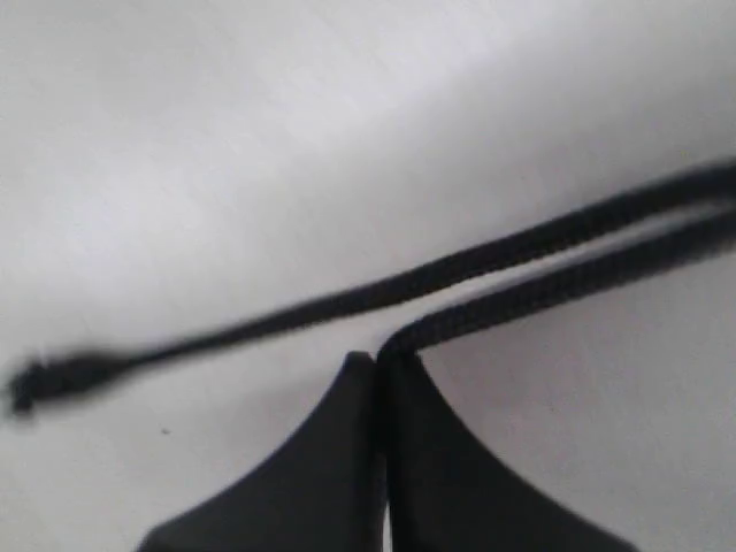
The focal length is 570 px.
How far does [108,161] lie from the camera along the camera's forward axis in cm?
15.1

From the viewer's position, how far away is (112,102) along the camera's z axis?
145 mm

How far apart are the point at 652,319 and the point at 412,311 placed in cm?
5.3

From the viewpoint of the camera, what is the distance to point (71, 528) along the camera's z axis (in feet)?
0.64

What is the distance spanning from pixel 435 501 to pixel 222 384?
0.357 feet

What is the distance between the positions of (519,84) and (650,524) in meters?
0.11

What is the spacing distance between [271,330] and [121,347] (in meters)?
0.05

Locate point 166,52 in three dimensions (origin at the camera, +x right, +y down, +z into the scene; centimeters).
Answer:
(-4.8, -4.8, 13.6)

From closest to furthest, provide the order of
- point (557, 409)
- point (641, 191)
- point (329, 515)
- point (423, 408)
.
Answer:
point (329, 515), point (423, 408), point (641, 191), point (557, 409)

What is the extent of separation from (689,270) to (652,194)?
19mm

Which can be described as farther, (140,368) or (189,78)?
(140,368)

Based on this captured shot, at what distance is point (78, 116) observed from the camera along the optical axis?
0.15 meters

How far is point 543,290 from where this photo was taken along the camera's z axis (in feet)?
0.42

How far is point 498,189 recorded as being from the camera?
0.12 meters

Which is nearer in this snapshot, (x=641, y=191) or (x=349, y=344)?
(x=641, y=191)

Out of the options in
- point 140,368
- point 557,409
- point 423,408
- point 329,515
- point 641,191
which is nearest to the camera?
point 329,515

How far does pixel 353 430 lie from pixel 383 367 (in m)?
0.03

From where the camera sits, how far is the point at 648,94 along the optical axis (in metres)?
0.11

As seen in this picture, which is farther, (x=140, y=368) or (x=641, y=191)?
(x=140, y=368)

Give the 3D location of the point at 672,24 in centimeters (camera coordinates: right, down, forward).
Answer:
(5.7, -4.2, 10.7)

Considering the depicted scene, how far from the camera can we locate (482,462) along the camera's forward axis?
0.08 metres

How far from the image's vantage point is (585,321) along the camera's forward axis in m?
0.13

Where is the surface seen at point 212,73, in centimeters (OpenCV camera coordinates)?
(-3.6, -4.2, 13.4)
